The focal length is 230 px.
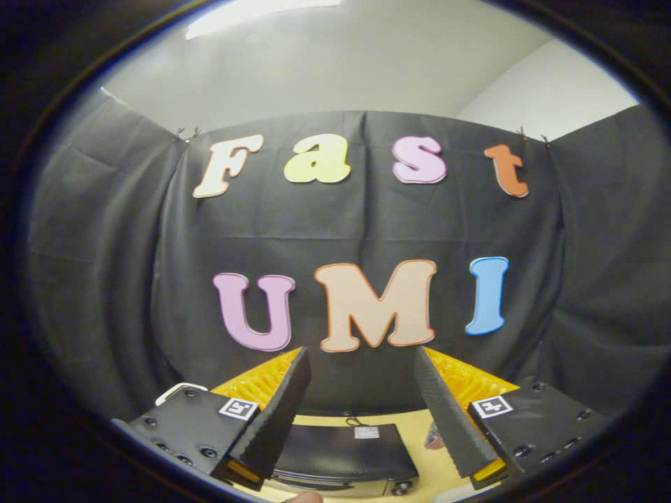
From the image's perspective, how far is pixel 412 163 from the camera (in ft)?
2.294

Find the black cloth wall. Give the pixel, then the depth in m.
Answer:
(363,230), 0.675 m

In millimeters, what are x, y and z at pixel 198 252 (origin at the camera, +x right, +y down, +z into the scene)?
(-506, -2, 736)

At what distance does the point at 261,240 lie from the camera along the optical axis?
713 millimetres

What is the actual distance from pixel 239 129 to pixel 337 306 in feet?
3.099

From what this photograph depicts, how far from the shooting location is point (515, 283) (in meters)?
0.605

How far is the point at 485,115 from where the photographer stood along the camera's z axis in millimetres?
1225

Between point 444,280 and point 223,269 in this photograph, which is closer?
point 444,280

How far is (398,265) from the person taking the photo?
2.115ft

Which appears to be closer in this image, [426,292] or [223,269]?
[426,292]

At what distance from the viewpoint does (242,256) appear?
71.3 cm

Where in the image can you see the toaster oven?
(342, 450)

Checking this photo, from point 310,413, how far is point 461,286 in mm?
719

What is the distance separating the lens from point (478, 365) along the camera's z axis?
0.577 m

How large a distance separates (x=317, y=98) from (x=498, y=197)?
1.928 metres

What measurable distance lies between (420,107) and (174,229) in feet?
7.699

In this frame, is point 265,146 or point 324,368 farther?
point 265,146

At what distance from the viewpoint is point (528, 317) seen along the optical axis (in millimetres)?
581

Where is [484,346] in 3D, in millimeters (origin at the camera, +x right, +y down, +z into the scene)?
(488, 370, 586)
